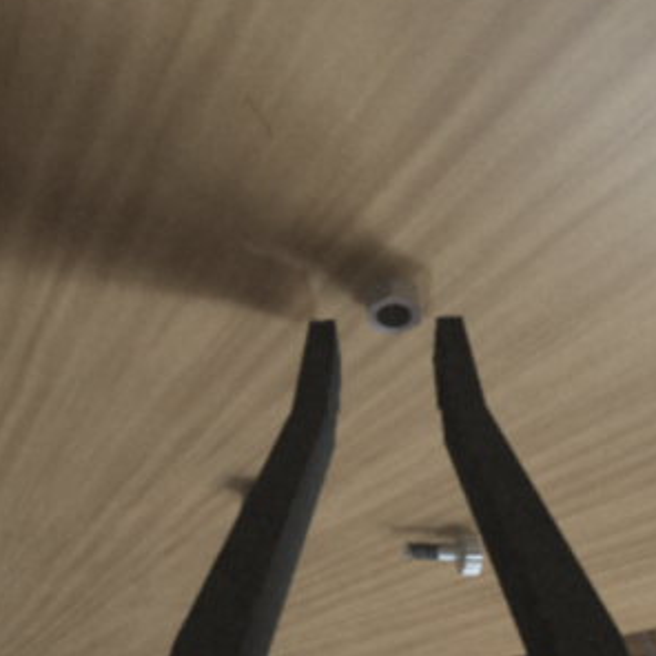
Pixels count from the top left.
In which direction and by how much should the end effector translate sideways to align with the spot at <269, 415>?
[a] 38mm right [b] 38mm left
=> [b]
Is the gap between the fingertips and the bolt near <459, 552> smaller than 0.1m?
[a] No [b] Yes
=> [a]
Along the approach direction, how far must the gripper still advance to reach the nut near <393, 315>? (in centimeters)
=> 0.9cm
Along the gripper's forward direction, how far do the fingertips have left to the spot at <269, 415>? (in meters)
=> 0.009m
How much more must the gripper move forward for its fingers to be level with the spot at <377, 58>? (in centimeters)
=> 1.4cm
